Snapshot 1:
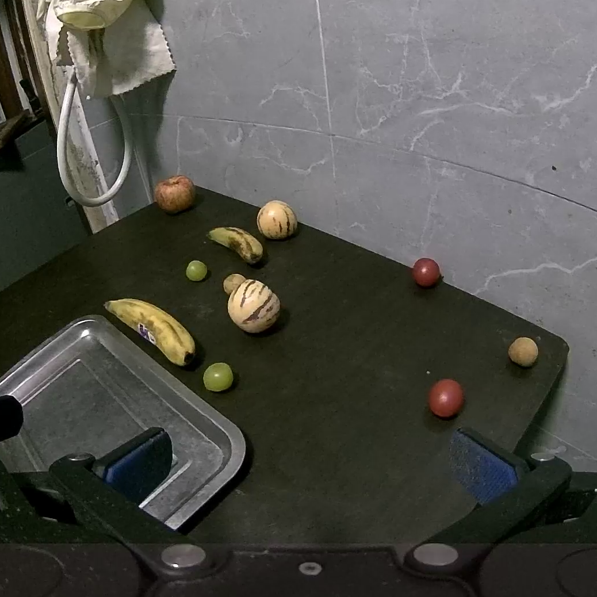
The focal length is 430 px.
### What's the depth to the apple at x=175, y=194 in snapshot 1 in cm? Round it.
approx. 66 cm

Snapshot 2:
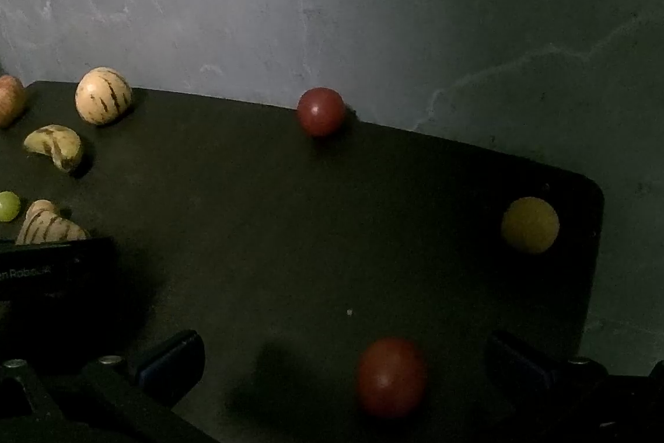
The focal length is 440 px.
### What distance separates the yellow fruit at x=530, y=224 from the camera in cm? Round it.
approx. 19 cm

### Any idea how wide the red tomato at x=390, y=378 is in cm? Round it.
approx. 3 cm

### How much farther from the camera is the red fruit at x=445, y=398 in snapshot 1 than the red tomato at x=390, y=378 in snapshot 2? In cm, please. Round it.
18 cm

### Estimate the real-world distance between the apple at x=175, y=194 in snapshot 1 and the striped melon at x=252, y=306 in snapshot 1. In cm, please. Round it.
approx. 35 cm

